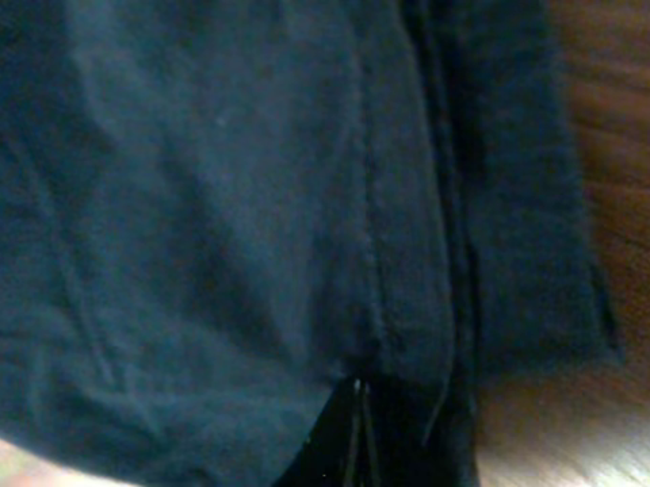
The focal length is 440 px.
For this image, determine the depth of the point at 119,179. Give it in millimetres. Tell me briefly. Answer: It's about 141mm away.
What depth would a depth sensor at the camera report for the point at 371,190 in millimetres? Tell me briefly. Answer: Its depth is about 93mm.
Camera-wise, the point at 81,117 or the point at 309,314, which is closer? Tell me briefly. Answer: The point at 309,314 is nearer.
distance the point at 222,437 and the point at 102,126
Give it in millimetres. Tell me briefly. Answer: It's about 102mm.
